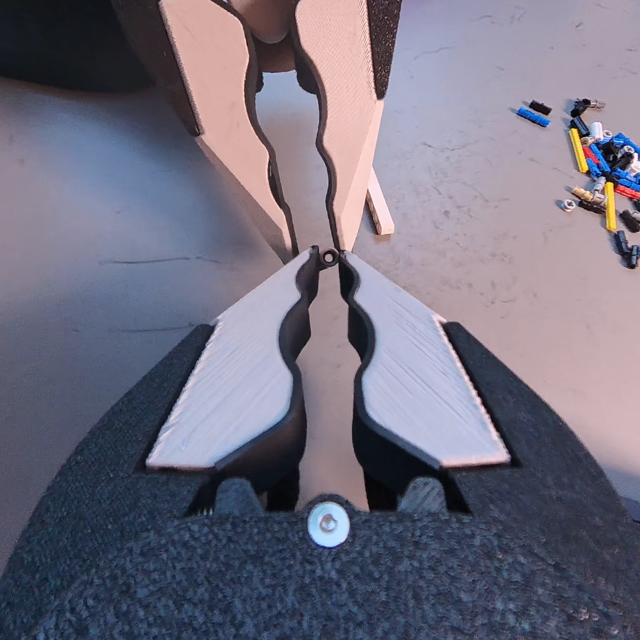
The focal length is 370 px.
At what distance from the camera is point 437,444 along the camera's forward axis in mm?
68

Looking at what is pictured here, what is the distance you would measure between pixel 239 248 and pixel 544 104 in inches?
9.83

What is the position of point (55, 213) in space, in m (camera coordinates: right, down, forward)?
(-0.136, -0.057, 0.191)

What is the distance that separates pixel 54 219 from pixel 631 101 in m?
0.417

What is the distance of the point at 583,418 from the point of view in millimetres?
180

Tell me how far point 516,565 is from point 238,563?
0.119ft

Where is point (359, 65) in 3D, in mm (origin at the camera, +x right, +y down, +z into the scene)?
(14, -89, 119)

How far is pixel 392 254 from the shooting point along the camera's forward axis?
20.2 centimetres

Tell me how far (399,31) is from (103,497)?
35.3 centimetres

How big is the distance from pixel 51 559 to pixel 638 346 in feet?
0.840

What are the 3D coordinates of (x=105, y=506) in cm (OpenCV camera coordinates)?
(-3.3, 2.9, 6.2)

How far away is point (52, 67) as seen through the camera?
0.689 ft

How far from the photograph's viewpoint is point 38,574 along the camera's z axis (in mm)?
55

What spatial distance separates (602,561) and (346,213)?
12.2 cm

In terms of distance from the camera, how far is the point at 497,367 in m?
0.083

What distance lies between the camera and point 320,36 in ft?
0.378

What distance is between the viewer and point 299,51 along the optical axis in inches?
4.65

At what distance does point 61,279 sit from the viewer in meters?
0.179
